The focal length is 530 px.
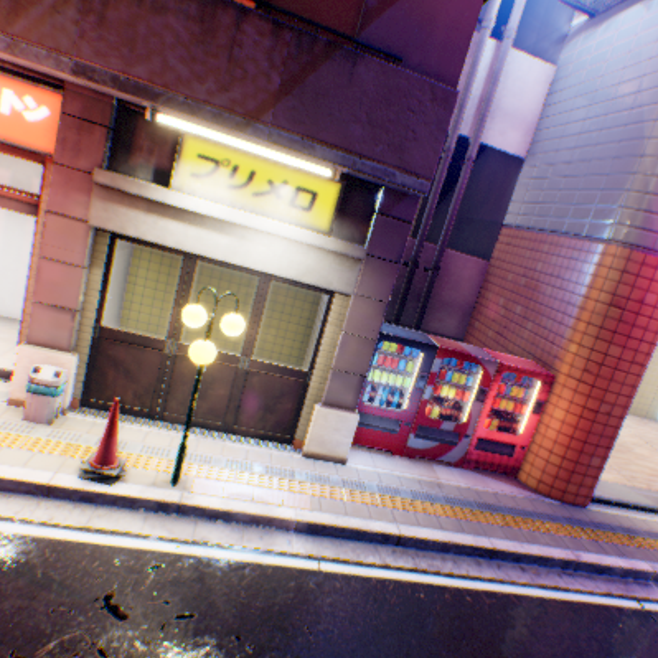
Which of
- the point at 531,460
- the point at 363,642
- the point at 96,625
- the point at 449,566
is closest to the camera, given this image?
the point at 96,625

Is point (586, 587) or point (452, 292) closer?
point (586, 587)

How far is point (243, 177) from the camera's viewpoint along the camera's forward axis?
23.4 ft

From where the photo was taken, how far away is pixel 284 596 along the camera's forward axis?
547cm

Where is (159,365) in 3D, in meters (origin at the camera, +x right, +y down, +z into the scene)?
(-2.37, 0.54, 7.85)

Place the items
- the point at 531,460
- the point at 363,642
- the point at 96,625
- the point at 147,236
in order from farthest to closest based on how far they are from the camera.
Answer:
the point at 531,460
the point at 147,236
the point at 363,642
the point at 96,625

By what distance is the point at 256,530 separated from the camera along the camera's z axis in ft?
21.1

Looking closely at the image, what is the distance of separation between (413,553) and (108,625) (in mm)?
3613

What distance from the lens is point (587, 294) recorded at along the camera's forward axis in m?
8.61

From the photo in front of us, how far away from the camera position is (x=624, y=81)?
357 inches

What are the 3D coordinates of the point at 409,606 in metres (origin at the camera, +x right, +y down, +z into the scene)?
(0.92, 3.11, 5.72)

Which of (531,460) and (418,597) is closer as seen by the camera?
(418,597)

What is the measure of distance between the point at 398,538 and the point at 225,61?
599 cm

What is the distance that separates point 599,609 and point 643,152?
6.91m

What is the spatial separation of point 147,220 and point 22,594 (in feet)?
14.3

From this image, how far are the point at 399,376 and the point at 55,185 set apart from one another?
5493mm

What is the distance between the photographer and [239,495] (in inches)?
264

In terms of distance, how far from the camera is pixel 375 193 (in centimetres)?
750

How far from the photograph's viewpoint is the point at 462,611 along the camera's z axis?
5831mm

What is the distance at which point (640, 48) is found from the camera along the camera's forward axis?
28.9ft

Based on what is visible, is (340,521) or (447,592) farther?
(340,521)

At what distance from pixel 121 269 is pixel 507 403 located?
282 inches

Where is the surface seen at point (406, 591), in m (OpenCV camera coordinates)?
(0.92, 3.06, 5.95)
